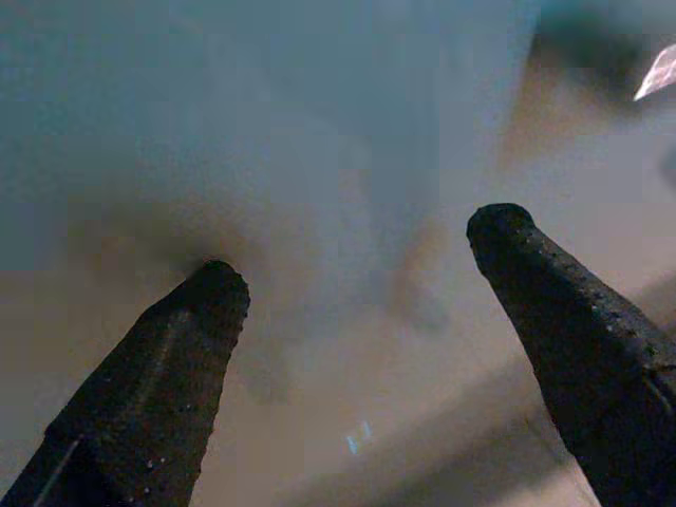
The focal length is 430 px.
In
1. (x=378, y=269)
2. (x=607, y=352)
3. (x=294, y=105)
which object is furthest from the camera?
(x=378, y=269)

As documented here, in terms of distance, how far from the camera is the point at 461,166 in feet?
0.368

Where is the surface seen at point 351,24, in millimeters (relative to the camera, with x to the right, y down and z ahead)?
(2, -40, 74)

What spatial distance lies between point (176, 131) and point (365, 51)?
0.038 m

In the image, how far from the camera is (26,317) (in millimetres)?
91

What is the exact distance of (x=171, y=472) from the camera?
0.218 ft

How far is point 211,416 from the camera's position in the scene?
0.272 ft

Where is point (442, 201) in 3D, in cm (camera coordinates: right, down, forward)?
(2.9, -1.5, 12.0)

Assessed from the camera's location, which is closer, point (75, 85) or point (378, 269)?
point (75, 85)

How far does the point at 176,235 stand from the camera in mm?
92

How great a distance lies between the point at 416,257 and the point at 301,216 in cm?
4.8

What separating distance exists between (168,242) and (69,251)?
0.061ft

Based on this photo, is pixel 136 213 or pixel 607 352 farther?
pixel 136 213

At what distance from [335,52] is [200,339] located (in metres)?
0.058

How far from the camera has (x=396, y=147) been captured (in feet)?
0.326

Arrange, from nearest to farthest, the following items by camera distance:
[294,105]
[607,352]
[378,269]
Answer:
1. [607,352]
2. [294,105]
3. [378,269]

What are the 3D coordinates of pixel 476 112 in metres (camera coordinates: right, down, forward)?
(0.032, -0.034, 0.101)

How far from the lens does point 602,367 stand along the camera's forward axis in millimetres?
62

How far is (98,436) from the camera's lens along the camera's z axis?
0.055 meters

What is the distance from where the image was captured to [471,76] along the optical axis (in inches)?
3.64

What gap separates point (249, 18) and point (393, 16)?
2.6 centimetres

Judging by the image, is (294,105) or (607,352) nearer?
(607,352)

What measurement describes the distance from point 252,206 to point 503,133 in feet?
0.217
